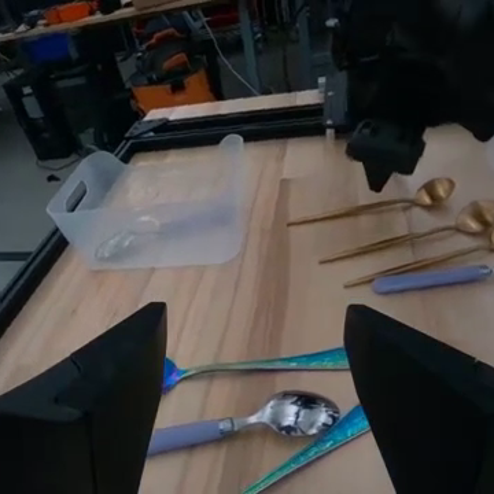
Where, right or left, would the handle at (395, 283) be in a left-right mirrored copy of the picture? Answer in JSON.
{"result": "left"}
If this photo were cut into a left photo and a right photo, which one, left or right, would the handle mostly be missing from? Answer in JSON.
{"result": "left"}
